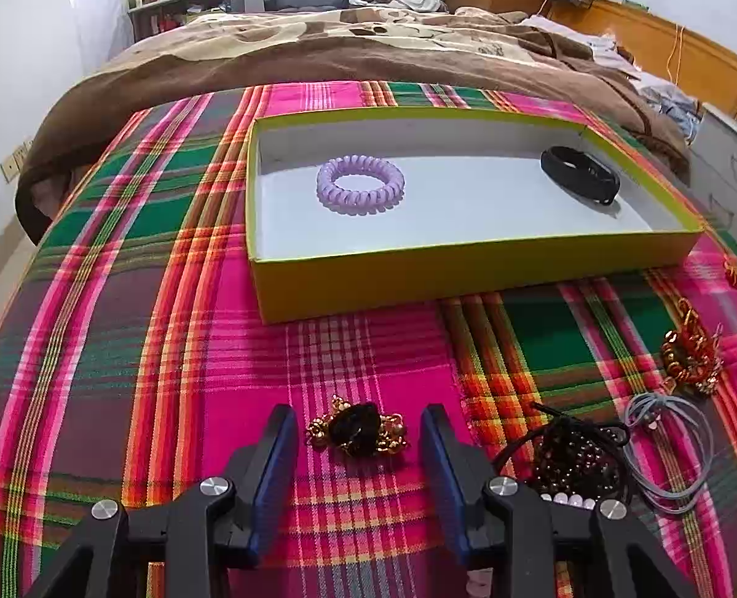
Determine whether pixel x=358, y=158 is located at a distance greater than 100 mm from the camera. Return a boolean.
true
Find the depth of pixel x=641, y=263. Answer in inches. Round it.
7
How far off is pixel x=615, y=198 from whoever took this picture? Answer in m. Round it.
0.25
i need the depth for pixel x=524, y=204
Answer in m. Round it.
0.22
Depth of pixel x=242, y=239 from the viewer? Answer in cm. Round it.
19
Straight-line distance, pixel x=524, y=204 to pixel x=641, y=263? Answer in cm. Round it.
8
